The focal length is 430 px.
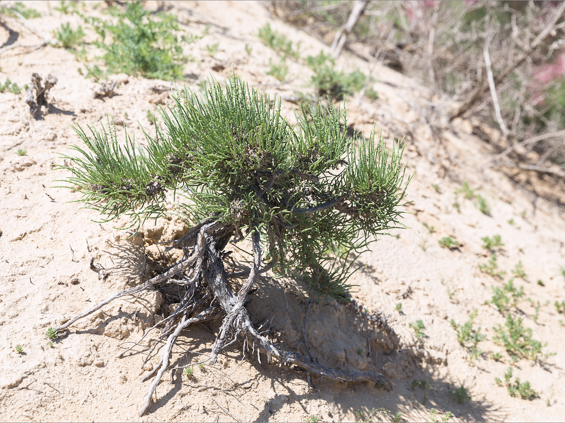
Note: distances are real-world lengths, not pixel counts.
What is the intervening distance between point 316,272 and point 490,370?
2.33 m

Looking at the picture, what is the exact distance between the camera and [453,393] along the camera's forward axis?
386cm

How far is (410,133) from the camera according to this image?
6453mm

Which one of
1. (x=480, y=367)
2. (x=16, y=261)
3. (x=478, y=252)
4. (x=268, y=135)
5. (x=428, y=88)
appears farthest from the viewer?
(x=428, y=88)

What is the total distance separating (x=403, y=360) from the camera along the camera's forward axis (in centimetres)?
388

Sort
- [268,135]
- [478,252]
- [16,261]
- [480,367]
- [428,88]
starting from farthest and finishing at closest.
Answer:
[428,88] → [478,252] → [480,367] → [16,261] → [268,135]

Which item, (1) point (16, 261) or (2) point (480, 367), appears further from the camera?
(2) point (480, 367)

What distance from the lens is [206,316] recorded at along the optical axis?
2.93 m

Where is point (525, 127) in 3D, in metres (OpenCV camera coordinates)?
(4.84, -1.68, 8.53)

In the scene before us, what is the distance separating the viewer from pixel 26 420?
2.28 m

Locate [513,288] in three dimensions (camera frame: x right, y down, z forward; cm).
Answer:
(269, 90, 498)

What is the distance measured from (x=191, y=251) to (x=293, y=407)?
1.27 m

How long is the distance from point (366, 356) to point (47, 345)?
2.40 m

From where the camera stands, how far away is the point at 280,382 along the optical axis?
3028mm

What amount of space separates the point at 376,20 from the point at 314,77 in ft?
15.3

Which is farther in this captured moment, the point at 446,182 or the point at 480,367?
the point at 446,182

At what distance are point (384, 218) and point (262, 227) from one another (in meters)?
0.77

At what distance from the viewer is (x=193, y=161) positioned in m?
2.58

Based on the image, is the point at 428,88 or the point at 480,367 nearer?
the point at 480,367

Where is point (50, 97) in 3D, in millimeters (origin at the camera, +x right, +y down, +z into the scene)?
(-2317, -1136, 4317)

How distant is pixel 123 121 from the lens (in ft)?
14.2

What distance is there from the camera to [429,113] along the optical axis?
7.01 metres

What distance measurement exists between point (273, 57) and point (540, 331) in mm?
5255
